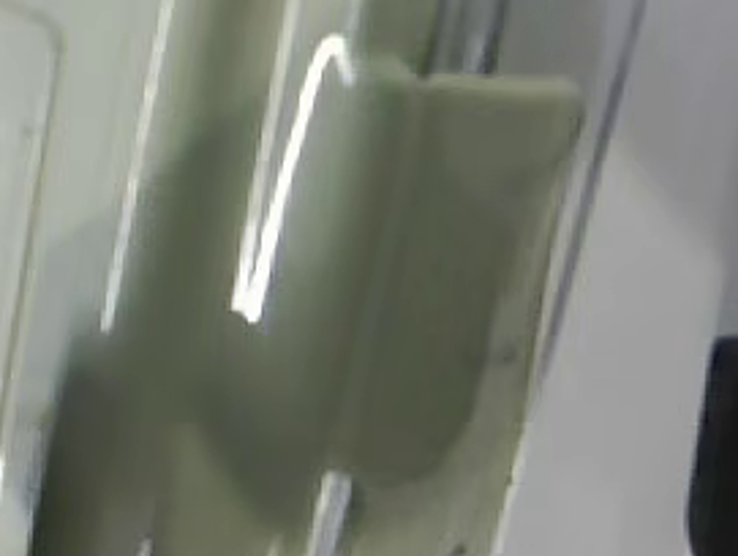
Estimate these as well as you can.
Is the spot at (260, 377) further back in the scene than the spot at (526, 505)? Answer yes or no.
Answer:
No.
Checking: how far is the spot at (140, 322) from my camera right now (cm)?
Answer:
11.2
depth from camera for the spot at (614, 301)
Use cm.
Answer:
14.8
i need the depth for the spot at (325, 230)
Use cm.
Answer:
10.3
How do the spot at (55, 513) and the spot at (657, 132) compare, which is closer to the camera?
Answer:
spot at (55, 513)
